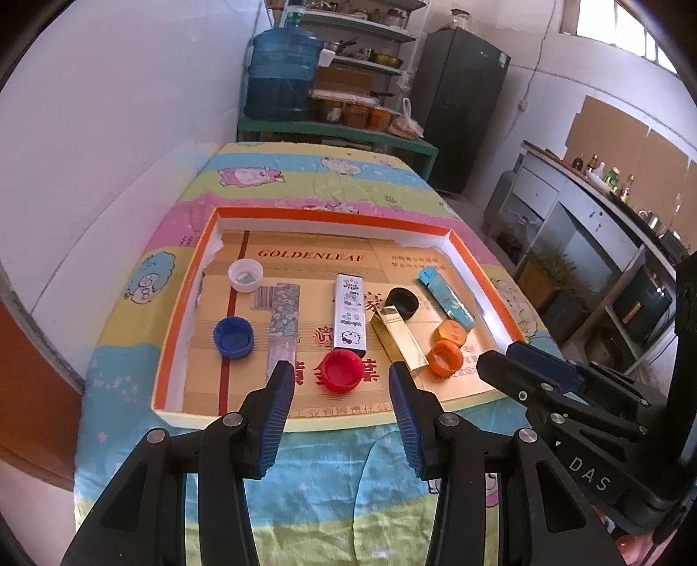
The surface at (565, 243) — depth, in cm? 113.7
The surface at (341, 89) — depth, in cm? 86.0
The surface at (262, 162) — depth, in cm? 48.1
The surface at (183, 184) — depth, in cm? 36.0
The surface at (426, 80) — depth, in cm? 149.2
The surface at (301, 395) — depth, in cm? 17.7
